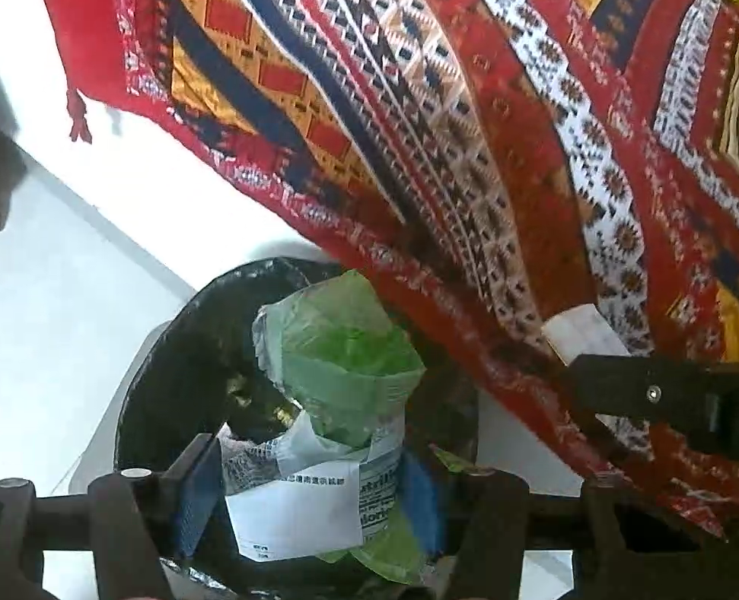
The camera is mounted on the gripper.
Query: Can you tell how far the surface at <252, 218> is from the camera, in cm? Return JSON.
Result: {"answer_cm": 48.2}
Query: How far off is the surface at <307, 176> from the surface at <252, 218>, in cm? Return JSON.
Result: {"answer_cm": 14.9}
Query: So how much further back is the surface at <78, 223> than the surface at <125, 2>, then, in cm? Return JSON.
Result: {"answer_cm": 54.3}
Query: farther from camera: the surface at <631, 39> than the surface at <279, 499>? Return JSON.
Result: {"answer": true}
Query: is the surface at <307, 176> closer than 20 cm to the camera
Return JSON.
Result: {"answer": false}
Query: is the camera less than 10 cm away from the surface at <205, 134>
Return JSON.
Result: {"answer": false}
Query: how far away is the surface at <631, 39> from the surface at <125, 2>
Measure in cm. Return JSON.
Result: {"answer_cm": 30.1}
